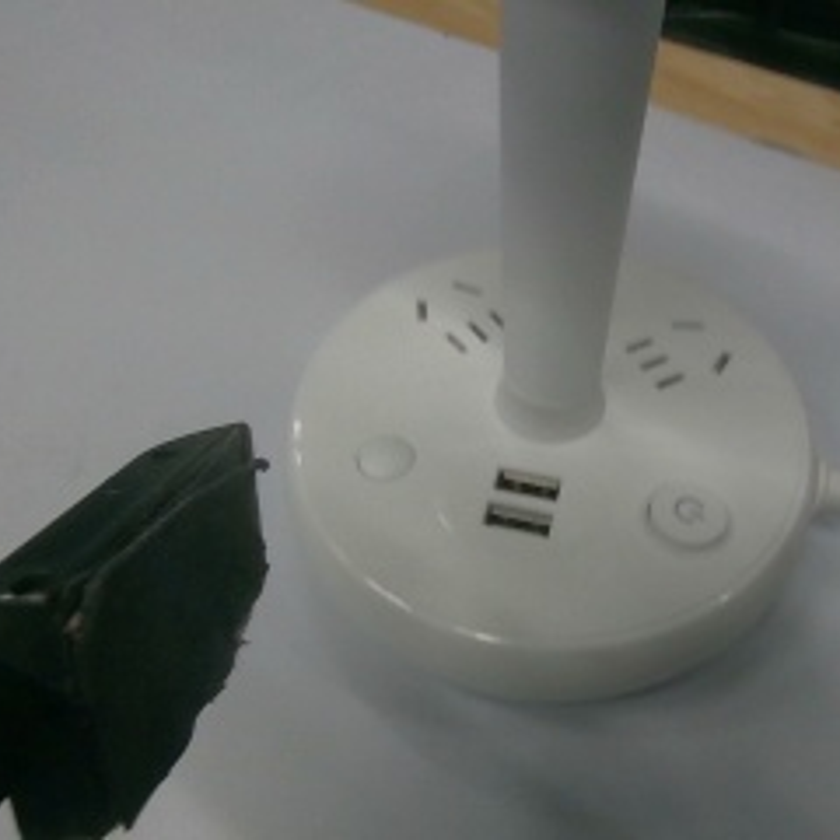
the round button at <684, 509> z-depth = 0.152m
true width of the round button at <684, 509> = 0.016m
